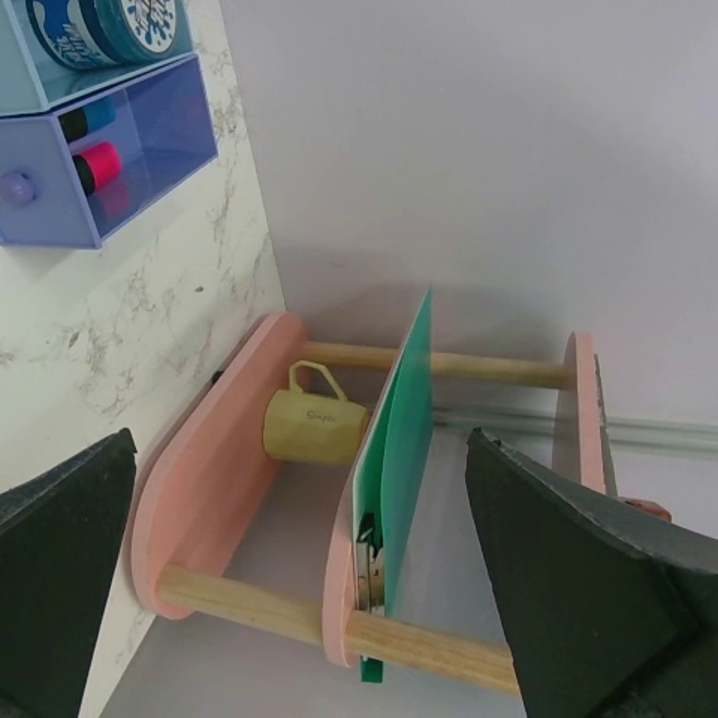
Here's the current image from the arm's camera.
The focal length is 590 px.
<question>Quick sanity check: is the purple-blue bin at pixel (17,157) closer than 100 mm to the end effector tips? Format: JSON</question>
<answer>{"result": false}</answer>
